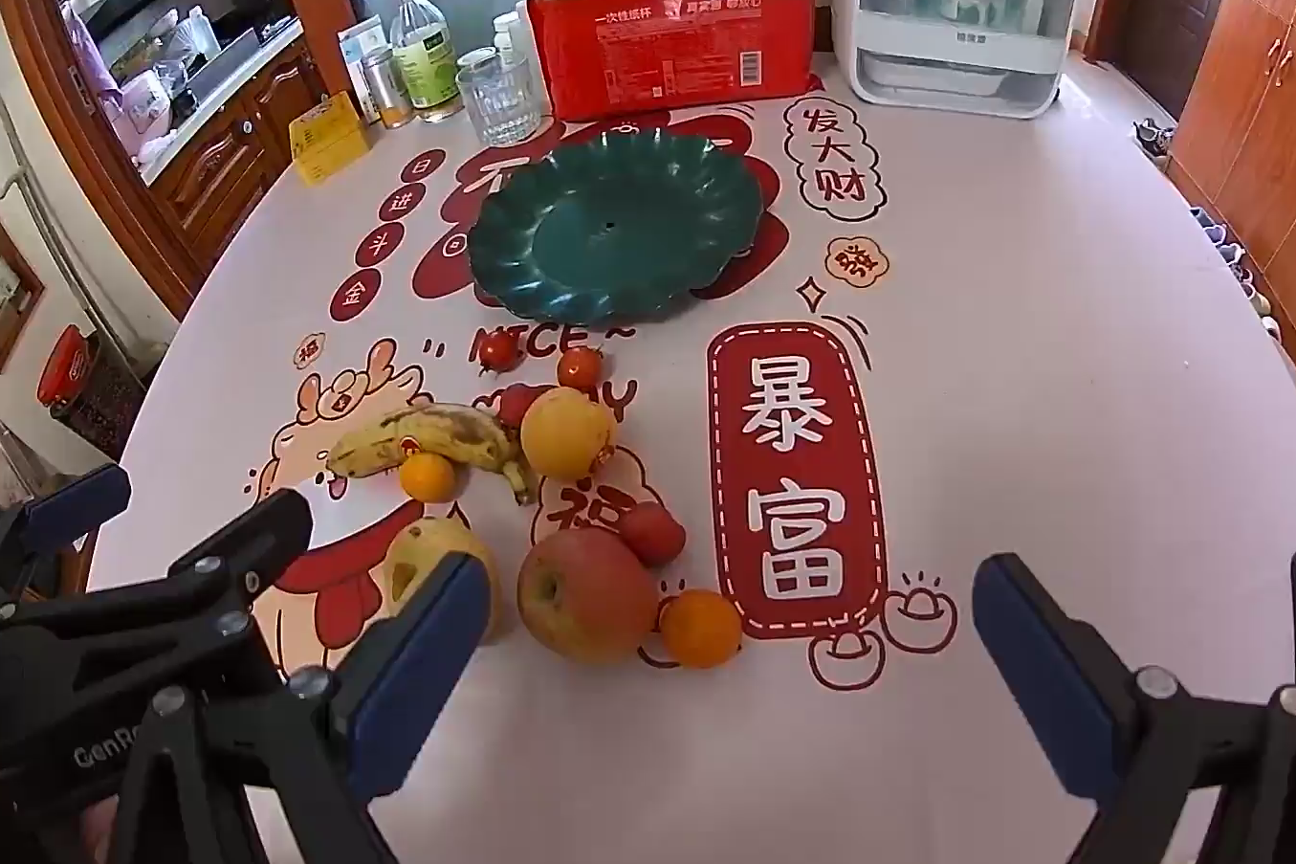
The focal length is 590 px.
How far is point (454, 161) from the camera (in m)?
0.557
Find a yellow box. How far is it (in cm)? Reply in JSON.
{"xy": [327, 137], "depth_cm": 55.5}
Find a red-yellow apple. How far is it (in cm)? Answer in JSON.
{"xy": [587, 599], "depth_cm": 24.3}
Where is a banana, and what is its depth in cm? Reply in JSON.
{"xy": [466, 435], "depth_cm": 32.4}
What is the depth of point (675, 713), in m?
0.260
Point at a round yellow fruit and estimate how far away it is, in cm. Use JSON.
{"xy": [566, 431], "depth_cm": 30.4}
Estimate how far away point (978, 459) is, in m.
0.333
